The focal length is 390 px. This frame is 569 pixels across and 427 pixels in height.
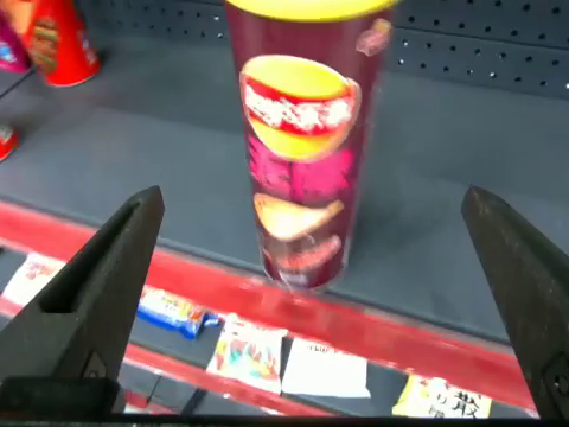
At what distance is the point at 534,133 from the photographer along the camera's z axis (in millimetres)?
391

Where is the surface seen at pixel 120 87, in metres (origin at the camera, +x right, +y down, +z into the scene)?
(-0.192, -0.147, 0.456)

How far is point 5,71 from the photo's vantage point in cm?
48.1

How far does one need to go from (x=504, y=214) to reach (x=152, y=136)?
0.361 meters

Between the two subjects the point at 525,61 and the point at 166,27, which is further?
the point at 166,27

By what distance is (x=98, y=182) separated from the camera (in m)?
0.360

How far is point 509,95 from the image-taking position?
0.429 m

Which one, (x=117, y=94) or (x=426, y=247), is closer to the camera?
(x=426, y=247)

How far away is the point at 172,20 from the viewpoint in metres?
0.508

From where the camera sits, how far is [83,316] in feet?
0.254

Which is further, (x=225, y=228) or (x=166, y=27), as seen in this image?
(x=166, y=27)

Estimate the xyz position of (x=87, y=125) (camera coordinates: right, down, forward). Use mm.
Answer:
(-209, -93, 412)

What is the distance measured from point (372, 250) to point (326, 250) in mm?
88

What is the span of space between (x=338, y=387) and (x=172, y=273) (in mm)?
421

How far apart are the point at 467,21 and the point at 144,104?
0.353 m

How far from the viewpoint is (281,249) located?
0.227 metres

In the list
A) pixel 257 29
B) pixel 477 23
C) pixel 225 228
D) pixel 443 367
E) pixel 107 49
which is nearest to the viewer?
pixel 257 29

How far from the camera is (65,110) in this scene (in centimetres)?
42.6

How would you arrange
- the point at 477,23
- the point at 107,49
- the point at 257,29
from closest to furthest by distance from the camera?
the point at 257,29
the point at 477,23
the point at 107,49

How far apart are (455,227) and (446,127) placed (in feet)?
0.425

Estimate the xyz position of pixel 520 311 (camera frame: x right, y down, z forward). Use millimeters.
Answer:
(58, 24, 95)

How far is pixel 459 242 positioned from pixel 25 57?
1.732 ft

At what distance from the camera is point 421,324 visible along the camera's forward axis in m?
0.267
